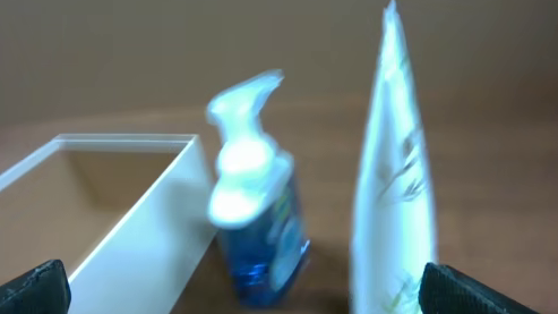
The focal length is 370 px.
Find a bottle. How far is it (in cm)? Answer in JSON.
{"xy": [254, 208], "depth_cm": 24.3}
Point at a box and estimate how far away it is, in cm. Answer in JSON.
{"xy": [95, 204], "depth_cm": 44.6}
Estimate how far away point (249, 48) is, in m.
0.597
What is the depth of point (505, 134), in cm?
42.2
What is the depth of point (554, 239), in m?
0.290
